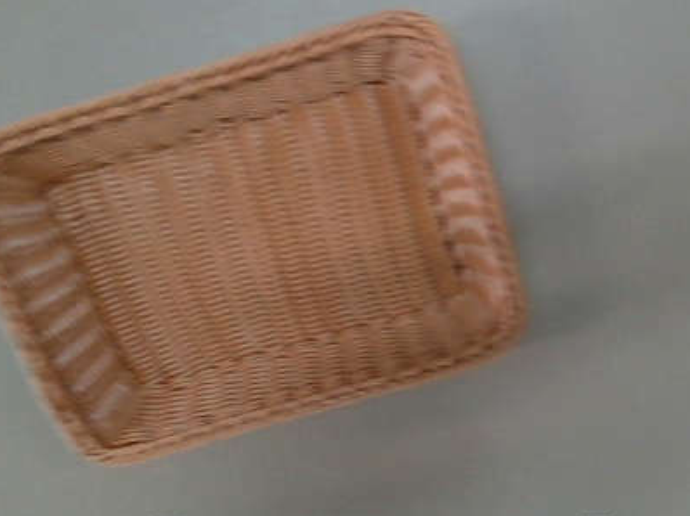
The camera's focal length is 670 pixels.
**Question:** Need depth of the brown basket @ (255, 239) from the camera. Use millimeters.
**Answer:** I'd say 500 mm.

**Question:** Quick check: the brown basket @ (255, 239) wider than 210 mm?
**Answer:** Yes.

